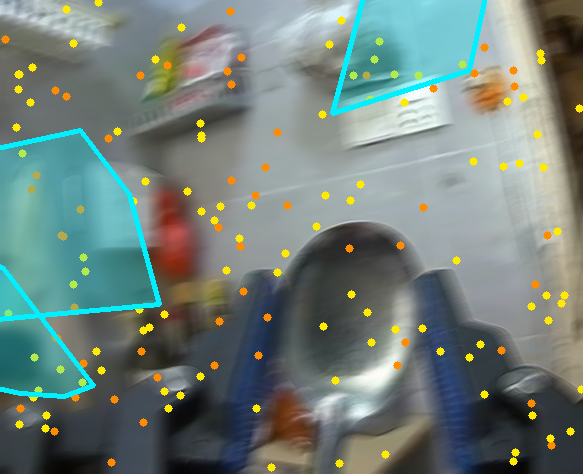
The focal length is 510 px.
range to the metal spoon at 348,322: 12 cm
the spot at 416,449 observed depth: 77 cm
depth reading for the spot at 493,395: 8 cm
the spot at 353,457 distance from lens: 66 cm
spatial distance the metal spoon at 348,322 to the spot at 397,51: 77 cm
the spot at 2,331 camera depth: 20 cm
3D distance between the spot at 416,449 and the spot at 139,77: 93 cm
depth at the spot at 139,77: 105 cm
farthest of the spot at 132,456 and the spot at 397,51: The spot at 397,51
